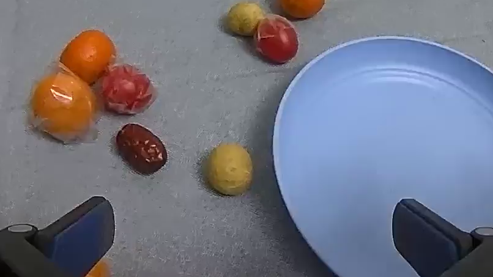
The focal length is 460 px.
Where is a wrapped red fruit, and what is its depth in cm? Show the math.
Location: (126, 87)
Edges: (98, 89), (154, 89)
Apparent span = 154 - 98 = 56 px
True span ≈ 3.6 cm
Depth = focal length * true span / apparent span = 460 * 3.6 / 56 = 29.6 cm
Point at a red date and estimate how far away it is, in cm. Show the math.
Location: (141, 148)
Edges: (126, 164), (154, 134)
Apparent span = sqrt((154 - 126)^2 + (164 - 134)^2) = 41 px
True span ≈ 2.4 cm
Depth = focal length * true span / apparent span = 460 * 2.4 / 41 = 26.9 cm
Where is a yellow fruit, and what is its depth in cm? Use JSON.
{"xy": [245, 17], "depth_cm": 33.4}
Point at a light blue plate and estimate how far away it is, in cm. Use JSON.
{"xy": [422, 114], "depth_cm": 30.4}
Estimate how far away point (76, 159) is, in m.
0.258
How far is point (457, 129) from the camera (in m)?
0.299
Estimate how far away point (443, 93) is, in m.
0.315
